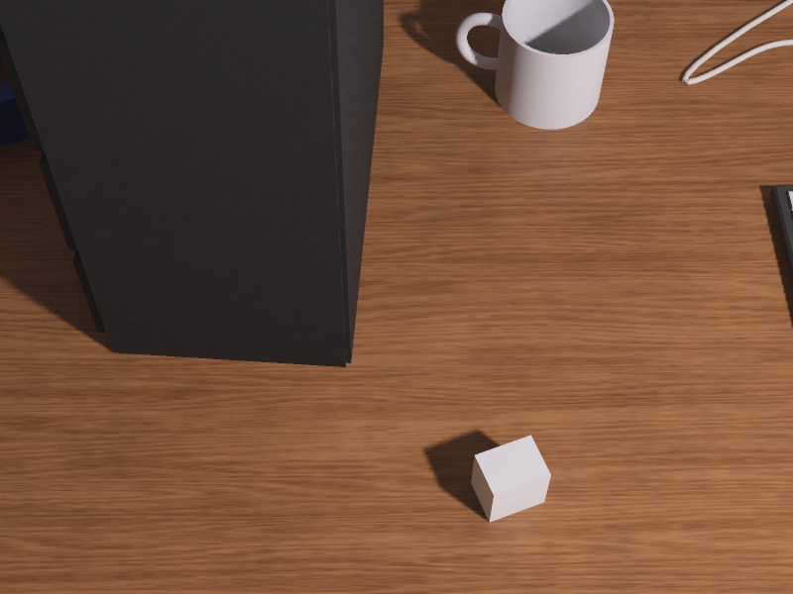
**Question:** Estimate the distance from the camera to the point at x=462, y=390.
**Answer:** The depth is 919 millimeters.

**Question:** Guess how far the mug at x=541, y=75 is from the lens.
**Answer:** It's roughly 1005 millimeters from the lens.

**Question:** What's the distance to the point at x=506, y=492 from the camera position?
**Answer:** It's 831 millimeters away.

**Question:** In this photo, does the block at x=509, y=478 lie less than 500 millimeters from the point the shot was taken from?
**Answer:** no

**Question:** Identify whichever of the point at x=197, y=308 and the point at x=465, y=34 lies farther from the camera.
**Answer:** That's the point at x=465, y=34.

